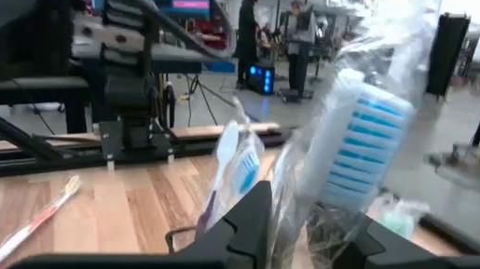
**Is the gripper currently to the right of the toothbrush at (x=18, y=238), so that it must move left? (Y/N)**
Y

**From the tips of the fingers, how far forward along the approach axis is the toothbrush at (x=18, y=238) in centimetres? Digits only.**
18.9

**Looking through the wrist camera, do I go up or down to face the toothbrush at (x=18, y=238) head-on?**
down

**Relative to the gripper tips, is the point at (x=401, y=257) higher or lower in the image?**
lower

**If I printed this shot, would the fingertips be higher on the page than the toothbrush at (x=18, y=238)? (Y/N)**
Y

